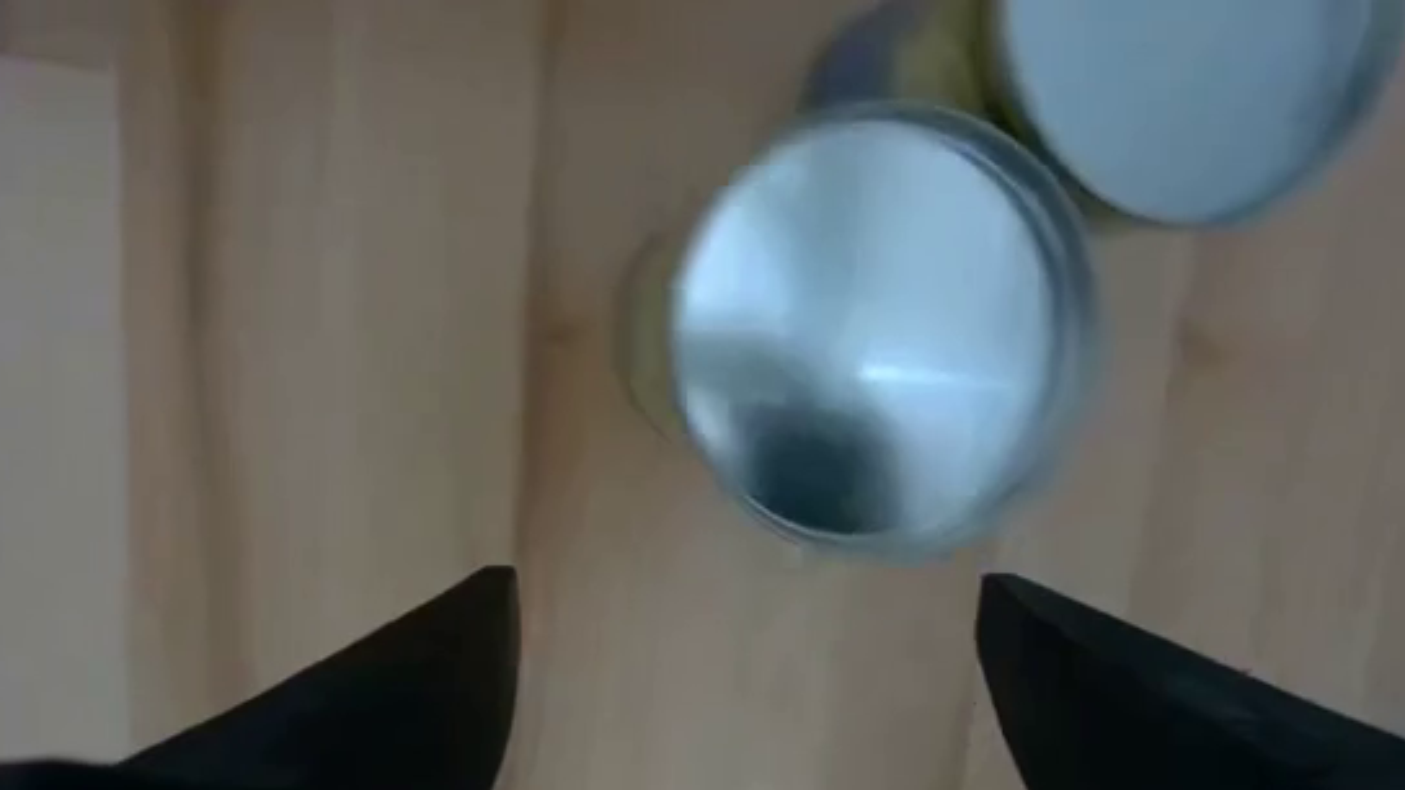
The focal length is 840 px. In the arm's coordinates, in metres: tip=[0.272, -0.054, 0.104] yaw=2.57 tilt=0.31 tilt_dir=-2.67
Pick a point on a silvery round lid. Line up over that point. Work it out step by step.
Silvery round lid: pixel (1189, 99)
Where the gripper would land: (664, 508)
Gap right in the picture ≈ 0.072 m
Gap up in the picture ≈ 0.076 m
Picture right, in the arm's axes = (cos(yaw), sin(yaw)) = (cos(2.57), sin(2.57)) = (-0.841, 0.541)
Picture up, in the arm's axes = (-sin(yaw), cos(yaw)) = (-0.541, -0.841)
Move = gap right × picture right + gap up × picture up = 0.072 × (-0.841, 0.541) + 0.076 × (-0.541, -0.841) = (-0.102, -0.025) m
Goal = tip + move = (0.272, -0.054) + (-0.102, -0.025) = (0.170, -0.079) m
Distance to move = √((-0.102)² + (-0.025)²) = 0.105 m
Lined up already (within 0.02 m)? 0.105 ≥ 0.02, so no
